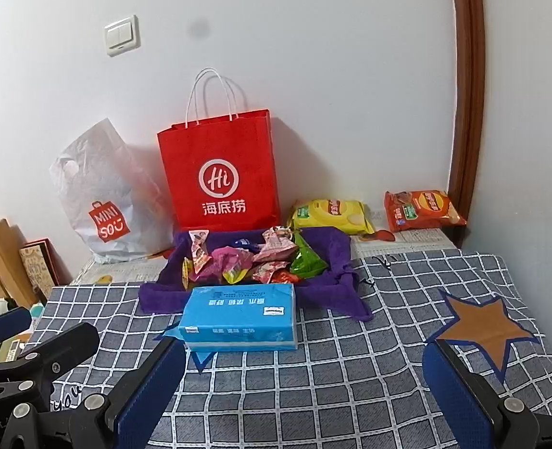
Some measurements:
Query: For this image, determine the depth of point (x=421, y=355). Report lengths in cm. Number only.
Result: 32.4
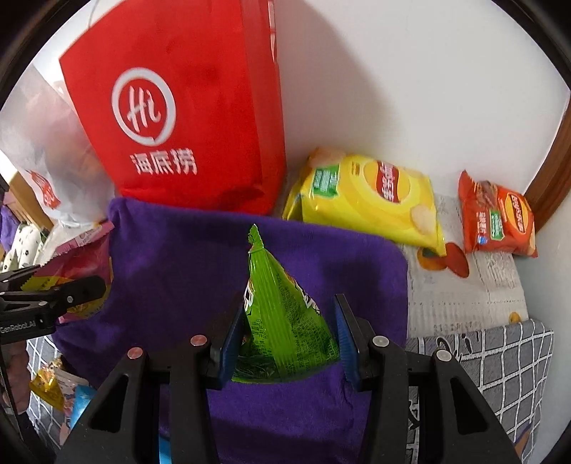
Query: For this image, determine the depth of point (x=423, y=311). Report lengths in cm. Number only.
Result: 17.8
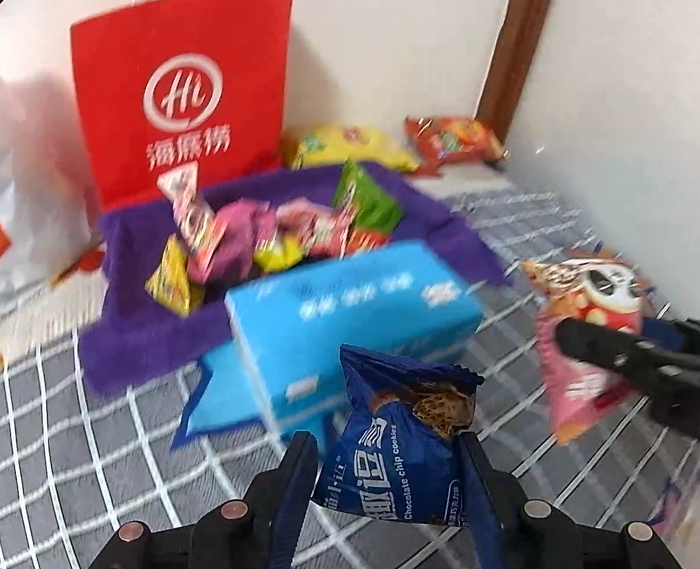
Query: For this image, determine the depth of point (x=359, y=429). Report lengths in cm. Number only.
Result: 10.4
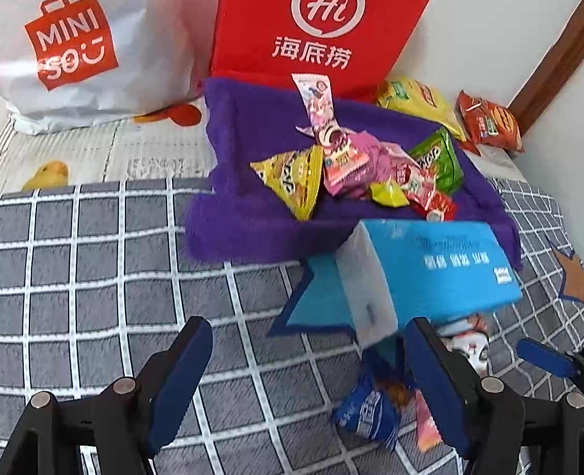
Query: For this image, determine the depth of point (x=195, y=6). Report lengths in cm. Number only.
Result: 31.7
